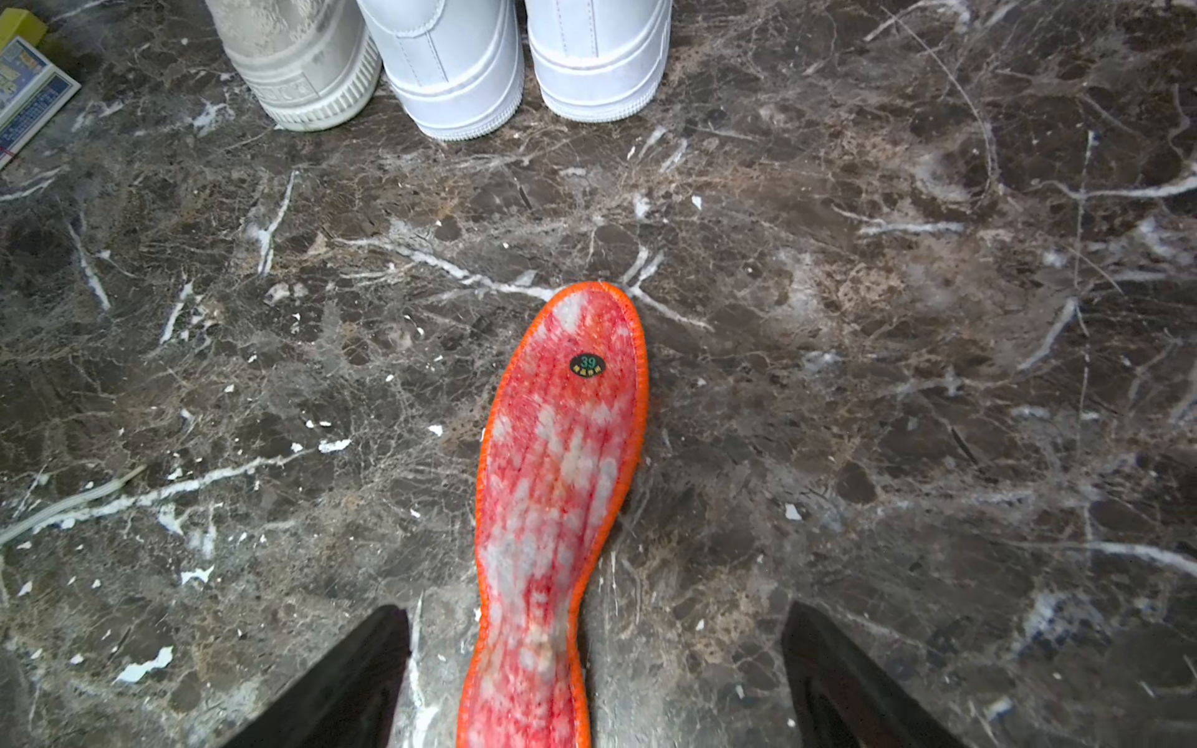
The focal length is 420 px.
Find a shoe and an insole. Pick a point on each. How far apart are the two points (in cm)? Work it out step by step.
Shoe: pixel (446, 42), depth ≈ 21.0 cm
Insole: pixel (563, 440), depth ≈ 19.4 cm
Gap in the image plane ≈ 19.4 cm
Depth gap = 21.0 - 19.4 = 1.6 cm
Straight-line distance = √(gap in the image plane² + depth gap²) = √(19.4² + 1.6²) = 19.5 cm
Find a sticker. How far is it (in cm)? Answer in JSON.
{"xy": [588, 364], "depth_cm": 20.7}
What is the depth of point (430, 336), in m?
0.24
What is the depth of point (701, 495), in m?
0.20
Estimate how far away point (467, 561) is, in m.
0.20
